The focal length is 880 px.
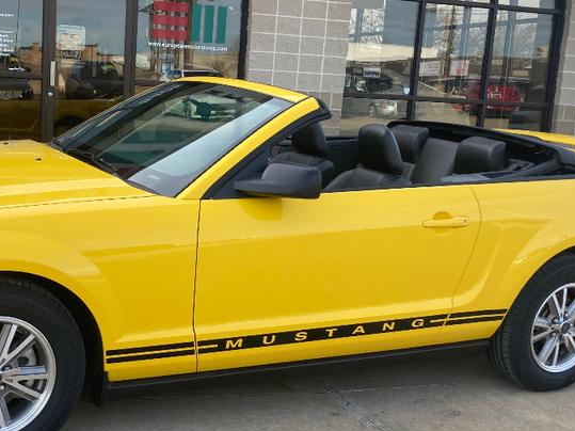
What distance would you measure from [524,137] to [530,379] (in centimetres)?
140

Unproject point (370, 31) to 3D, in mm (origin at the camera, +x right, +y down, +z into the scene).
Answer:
(1165, -2618, 12911)

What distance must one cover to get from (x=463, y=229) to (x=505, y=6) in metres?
10.4

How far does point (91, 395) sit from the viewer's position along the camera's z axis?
12.0 feet

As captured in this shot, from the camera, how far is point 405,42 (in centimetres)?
1333

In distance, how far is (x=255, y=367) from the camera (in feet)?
12.8

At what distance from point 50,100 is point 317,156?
22.7 ft

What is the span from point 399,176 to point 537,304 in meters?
0.96

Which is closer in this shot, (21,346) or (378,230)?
(21,346)

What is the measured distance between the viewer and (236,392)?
175 inches

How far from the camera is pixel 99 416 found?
3.95 metres

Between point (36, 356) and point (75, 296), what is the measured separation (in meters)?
0.29

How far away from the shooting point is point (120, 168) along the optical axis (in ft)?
13.0

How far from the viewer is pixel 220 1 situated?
1185 cm

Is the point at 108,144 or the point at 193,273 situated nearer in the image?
the point at 193,273

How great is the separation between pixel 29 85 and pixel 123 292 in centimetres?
808

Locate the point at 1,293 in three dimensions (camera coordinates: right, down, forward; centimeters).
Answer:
(-108, 30, 323)

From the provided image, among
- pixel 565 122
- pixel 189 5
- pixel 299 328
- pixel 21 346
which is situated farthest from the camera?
pixel 565 122

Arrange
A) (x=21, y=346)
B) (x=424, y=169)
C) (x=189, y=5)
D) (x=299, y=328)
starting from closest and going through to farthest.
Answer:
1. (x=21, y=346)
2. (x=299, y=328)
3. (x=424, y=169)
4. (x=189, y=5)

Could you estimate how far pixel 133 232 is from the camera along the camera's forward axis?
348cm

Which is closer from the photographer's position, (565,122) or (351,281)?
(351,281)

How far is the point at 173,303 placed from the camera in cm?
359

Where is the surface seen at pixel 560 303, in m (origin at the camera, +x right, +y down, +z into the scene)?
(1.43, 0.47, 4.80)
